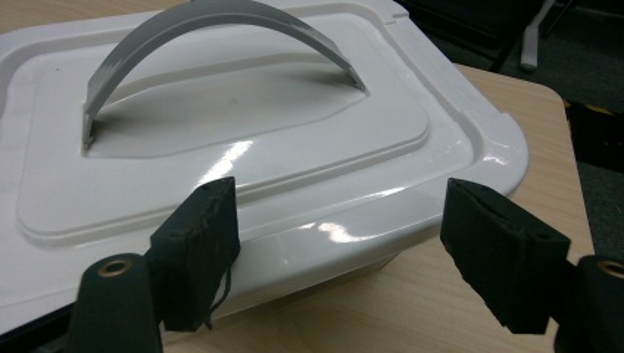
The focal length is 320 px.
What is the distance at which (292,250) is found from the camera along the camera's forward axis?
0.088 meters

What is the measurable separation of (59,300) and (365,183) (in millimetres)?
90

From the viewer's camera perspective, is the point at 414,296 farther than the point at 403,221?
Yes

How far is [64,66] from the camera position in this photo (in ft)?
0.496

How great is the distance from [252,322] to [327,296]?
5.4 cm

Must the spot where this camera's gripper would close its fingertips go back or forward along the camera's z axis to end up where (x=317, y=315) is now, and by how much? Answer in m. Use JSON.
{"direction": "forward", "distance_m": 0.107}

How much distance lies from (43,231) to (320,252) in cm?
7.7

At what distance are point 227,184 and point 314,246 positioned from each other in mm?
29

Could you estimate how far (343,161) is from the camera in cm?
10.8

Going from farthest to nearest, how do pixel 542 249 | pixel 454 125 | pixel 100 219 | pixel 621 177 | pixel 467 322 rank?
pixel 621 177, pixel 467 322, pixel 454 125, pixel 100 219, pixel 542 249

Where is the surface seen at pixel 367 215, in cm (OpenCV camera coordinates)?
(1.6, 1.2, 9.4)

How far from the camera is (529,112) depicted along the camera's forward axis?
1.162ft

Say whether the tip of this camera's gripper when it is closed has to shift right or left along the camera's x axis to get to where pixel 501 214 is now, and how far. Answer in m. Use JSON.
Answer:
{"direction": "right", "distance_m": 0.034}

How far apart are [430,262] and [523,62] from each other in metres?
1.601

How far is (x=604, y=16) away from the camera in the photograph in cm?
182.1

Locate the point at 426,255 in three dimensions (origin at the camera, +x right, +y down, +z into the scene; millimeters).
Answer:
(89, 62, 249)

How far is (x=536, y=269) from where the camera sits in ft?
0.208

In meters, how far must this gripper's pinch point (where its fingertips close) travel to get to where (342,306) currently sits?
0.141

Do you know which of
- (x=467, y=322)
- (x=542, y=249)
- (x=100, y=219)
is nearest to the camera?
(x=542, y=249)

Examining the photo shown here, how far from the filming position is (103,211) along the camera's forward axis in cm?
9.3

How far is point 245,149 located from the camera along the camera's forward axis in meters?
0.110

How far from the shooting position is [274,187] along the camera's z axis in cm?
10.1

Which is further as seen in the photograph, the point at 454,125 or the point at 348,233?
the point at 454,125

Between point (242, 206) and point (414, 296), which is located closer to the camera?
point (242, 206)

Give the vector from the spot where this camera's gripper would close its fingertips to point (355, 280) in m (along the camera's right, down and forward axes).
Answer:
(0.023, 0.070, 0.123)

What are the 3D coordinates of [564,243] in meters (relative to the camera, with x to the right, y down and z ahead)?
(0.049, 0.013, 0.062)
